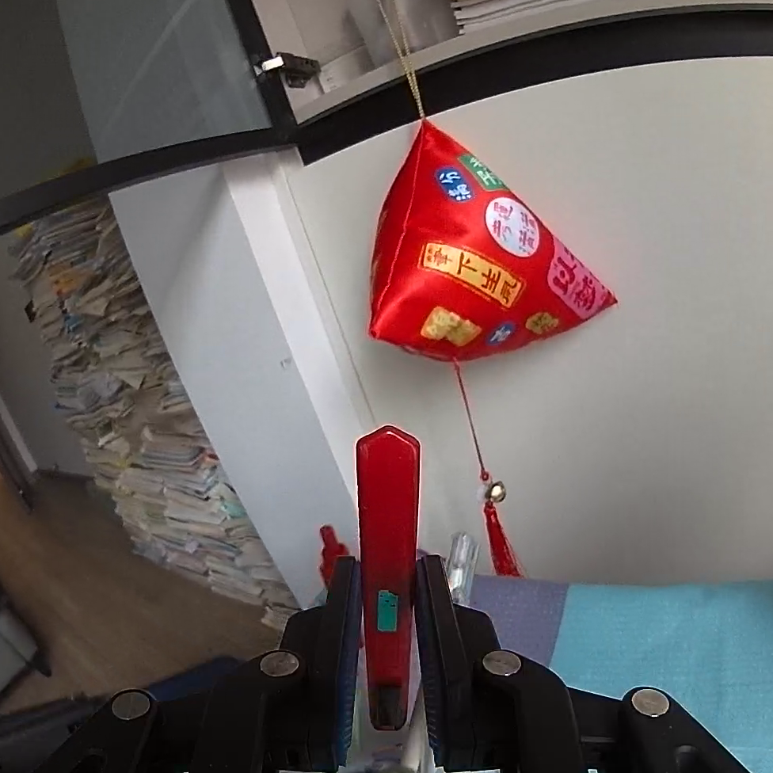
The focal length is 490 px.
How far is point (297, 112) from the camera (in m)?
0.42
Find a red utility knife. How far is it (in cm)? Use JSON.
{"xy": [387, 458], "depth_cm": 10.3}
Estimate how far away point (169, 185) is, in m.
0.45
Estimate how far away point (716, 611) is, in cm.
21.4
